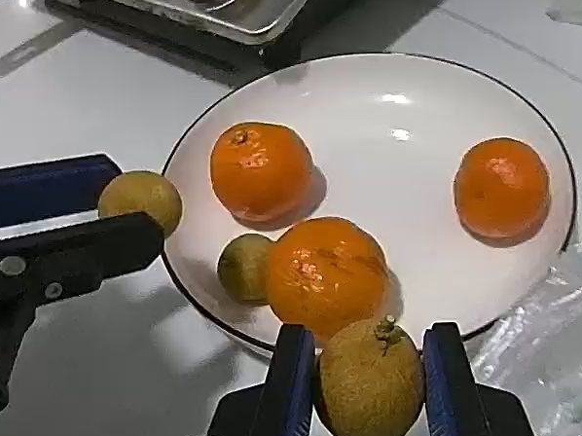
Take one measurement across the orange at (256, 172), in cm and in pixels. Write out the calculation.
Real size ≈ 4.4 cm
Edges: (209, 172), (312, 172)
Apparent size = 312 - 209 = 103 px
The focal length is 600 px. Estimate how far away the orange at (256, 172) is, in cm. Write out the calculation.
Depth = focal length · real size / apparent size = 600 · 4.4 / 103 = 25.6 cm
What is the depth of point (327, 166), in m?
0.288
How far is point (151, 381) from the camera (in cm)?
21.8
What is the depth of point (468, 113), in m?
0.290
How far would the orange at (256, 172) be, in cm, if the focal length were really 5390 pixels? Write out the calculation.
Depth = focal length · real size / apparent size = 5390 · 4.4 / 103 = 230.3 cm
